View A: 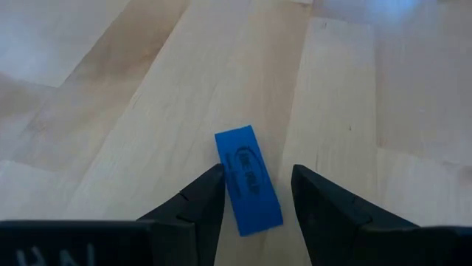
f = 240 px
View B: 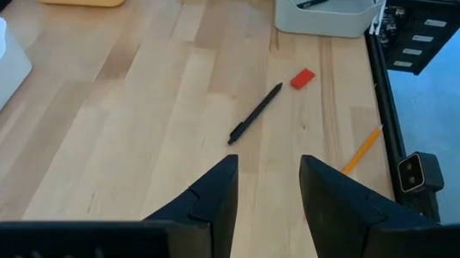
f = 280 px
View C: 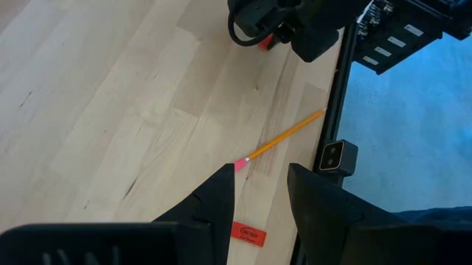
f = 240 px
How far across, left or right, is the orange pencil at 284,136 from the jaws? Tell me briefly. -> Looks like 0.060 m right.
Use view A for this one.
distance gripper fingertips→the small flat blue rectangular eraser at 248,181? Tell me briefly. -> The gap is 0.006 m.
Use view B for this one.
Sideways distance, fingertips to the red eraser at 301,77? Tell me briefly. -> About 0.089 m right.
